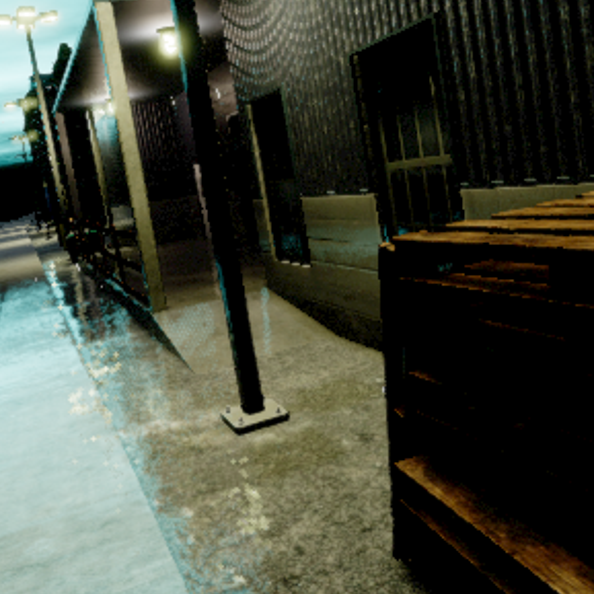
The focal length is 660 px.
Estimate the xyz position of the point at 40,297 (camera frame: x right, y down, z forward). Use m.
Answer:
(-6.27, -0.05, 15.72)

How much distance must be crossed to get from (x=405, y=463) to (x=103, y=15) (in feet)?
28.8

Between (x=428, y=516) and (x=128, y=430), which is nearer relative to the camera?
(x=428, y=516)

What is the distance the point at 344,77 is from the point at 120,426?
4459 mm

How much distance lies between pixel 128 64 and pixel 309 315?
8559mm

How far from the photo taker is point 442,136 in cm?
611

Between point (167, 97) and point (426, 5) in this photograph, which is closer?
point (426, 5)

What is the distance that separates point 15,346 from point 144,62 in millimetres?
7672

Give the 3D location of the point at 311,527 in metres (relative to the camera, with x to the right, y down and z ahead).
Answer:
(0.08, 1.47, 4.47)

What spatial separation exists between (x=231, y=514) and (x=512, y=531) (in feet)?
8.39

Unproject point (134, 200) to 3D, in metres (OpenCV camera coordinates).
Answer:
(-2.57, -1.55, 10.09)

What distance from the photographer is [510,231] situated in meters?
2.80

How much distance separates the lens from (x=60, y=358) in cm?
913

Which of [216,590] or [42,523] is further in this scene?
[42,523]

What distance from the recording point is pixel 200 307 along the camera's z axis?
34.5 ft

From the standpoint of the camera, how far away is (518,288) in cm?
253

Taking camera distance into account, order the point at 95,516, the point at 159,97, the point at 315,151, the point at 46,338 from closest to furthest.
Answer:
the point at 95,516 < the point at 315,151 < the point at 46,338 < the point at 159,97

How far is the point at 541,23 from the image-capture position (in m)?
4.56

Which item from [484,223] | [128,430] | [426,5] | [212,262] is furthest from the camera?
[212,262]

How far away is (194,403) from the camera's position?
7.15 metres

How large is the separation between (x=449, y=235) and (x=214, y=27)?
11.1 m

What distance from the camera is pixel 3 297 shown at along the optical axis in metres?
16.9

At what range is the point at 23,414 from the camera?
6942mm
